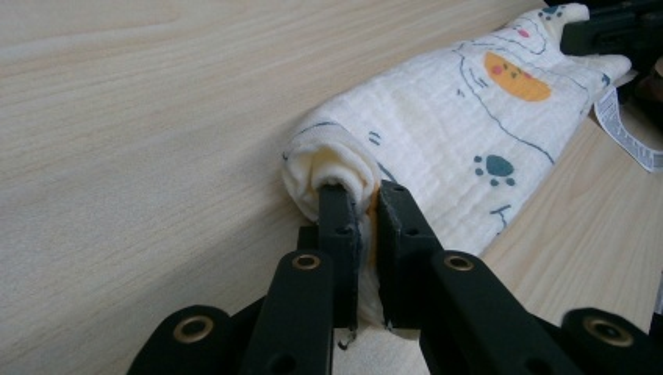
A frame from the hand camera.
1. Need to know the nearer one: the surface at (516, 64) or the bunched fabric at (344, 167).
the bunched fabric at (344, 167)
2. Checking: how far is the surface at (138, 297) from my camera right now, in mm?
87 mm
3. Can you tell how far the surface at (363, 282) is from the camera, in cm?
9.4 cm
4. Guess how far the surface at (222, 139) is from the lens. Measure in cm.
11.6 cm
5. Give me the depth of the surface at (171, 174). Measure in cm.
10.4 cm
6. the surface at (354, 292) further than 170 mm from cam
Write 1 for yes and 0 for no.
0
